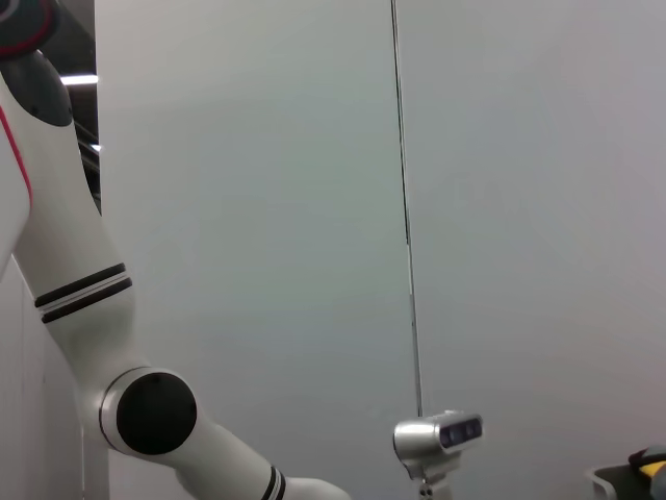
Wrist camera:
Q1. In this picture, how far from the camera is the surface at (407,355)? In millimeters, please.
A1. Roughly 752 mm.

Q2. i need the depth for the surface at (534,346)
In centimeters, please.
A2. Roughly 75.0 cm.

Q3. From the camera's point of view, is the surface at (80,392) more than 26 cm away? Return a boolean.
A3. True

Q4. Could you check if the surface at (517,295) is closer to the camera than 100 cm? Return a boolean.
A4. True

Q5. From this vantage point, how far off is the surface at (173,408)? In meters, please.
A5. Roughly 0.434 m.

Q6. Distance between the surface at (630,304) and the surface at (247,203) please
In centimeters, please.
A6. Roughly 47.2 cm.

